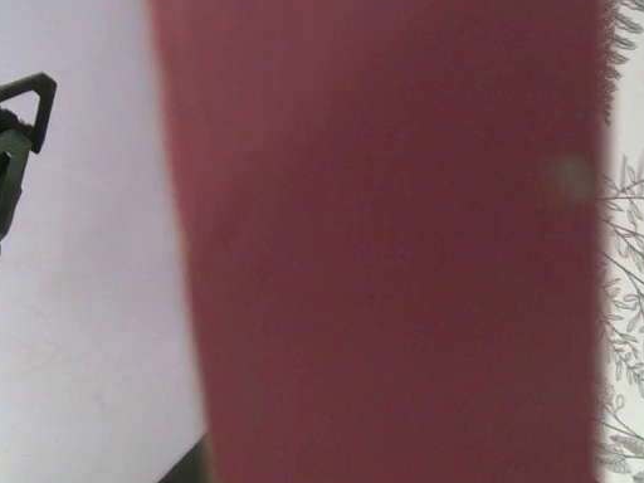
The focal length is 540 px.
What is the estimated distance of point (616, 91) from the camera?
0.156 meters

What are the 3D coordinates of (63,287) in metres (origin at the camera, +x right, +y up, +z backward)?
(-0.398, -0.071, -0.849)

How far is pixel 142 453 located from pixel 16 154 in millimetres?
677

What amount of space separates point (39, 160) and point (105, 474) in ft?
1.685

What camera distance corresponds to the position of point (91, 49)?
0.830 metres

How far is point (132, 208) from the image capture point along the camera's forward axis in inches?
34.32

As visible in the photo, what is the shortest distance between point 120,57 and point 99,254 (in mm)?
309

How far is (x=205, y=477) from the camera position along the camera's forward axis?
6.5 centimetres

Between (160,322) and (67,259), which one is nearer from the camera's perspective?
(67,259)

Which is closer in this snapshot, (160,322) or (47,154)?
(47,154)

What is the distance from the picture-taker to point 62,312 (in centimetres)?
85.3

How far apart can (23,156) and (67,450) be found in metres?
0.653

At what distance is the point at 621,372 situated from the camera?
16.9 cm

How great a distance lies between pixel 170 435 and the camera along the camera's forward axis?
92.9cm

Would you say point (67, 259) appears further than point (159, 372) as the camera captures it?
No

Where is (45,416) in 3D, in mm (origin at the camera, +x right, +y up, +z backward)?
(-430, -274, -860)

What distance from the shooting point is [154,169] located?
876 mm

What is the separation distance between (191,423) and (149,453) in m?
0.082

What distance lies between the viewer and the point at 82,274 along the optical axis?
857 mm

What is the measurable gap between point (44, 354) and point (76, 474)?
0.206 metres

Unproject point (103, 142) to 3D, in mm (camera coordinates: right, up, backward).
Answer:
(-337, 153, -848)
